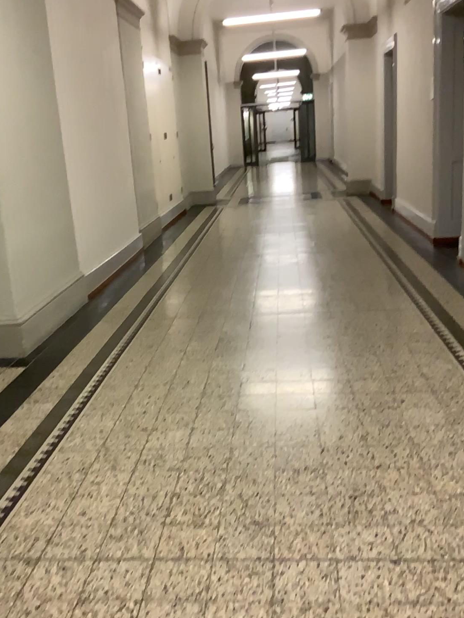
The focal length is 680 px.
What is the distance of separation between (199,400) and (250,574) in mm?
1494

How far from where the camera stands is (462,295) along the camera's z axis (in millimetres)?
4987

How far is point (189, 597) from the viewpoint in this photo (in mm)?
2096

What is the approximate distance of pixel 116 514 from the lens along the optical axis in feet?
8.44

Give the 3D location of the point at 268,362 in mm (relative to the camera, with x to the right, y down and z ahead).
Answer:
(223, 322, 4141)

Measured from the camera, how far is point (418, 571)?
2165mm

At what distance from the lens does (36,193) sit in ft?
16.0

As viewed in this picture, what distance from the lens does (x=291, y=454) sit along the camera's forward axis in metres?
2.98

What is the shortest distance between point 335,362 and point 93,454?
165 cm

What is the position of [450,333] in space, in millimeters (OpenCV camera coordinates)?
(1380, 153, 4347)

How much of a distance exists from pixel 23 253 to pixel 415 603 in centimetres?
356

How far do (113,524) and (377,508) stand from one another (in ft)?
3.20

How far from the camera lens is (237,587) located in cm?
213

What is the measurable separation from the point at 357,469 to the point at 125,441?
1077 mm

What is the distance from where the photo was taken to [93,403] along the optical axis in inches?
144

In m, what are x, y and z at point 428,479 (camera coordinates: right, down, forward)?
(0.77, 0.67, 2.71)

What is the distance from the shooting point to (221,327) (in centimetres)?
488
